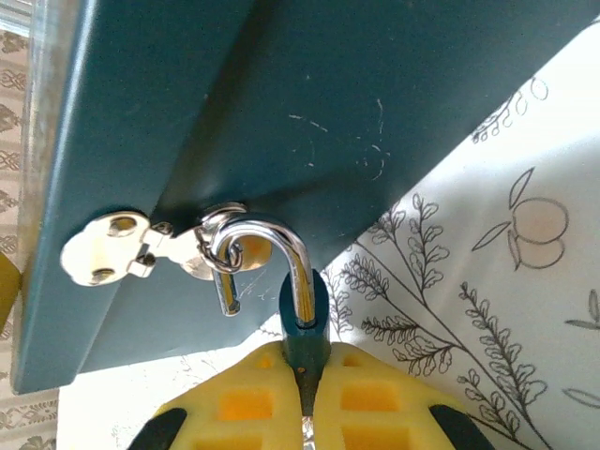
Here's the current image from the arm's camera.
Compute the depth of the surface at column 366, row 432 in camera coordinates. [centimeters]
6.0 cm.
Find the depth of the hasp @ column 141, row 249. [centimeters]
7.1 cm.
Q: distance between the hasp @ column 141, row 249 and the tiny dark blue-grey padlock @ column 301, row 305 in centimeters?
3.4 cm.
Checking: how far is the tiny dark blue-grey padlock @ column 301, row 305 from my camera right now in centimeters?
7.6 cm.
